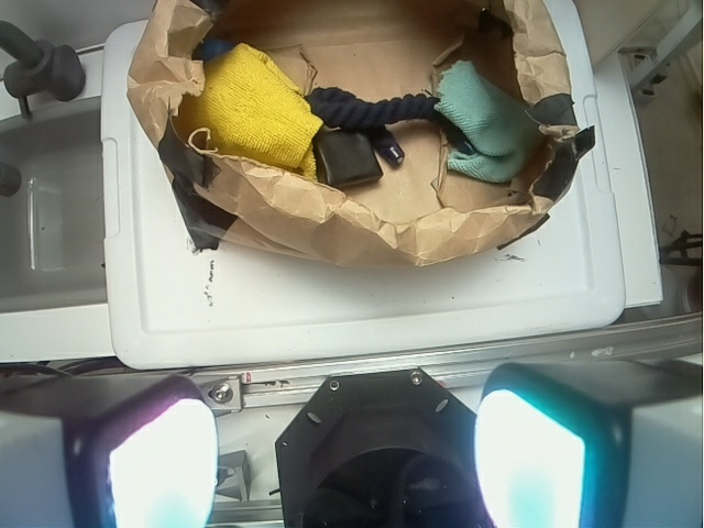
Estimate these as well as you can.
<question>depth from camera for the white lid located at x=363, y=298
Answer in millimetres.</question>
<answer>274 millimetres</answer>
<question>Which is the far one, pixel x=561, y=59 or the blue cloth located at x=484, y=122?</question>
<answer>The blue cloth located at x=484, y=122</answer>
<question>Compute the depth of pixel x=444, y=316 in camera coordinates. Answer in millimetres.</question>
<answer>272 millimetres</answer>
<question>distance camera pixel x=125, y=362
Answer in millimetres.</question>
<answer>276 millimetres</answer>
